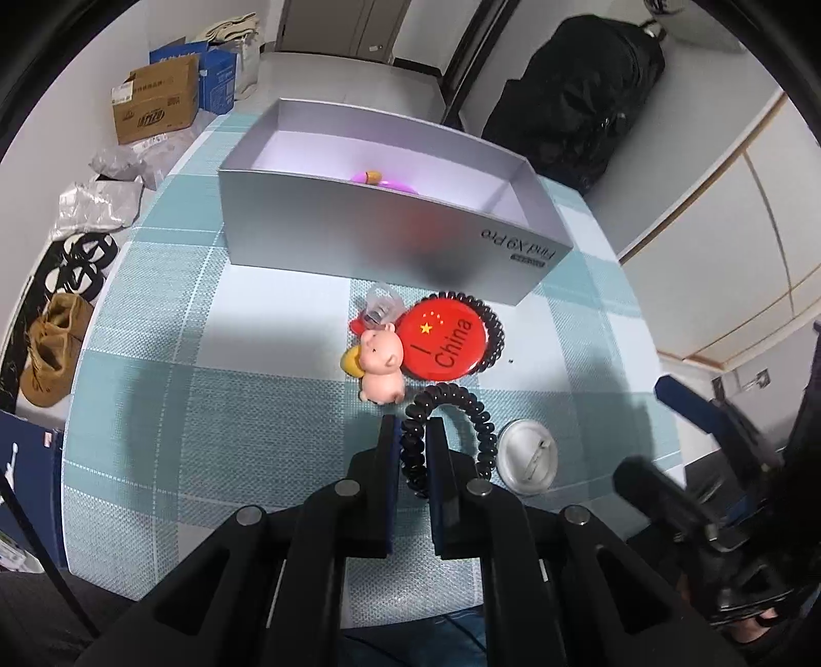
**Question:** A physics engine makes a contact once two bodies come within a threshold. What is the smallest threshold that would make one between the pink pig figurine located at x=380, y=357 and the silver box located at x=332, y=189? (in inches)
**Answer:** 1.5 in

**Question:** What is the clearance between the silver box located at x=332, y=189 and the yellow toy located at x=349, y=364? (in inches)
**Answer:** 1.7 in

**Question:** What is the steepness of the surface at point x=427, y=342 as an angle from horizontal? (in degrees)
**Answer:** 21°

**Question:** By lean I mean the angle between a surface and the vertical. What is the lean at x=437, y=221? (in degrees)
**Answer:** 1°

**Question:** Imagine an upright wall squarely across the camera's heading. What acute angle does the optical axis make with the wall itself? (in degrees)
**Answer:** 34°

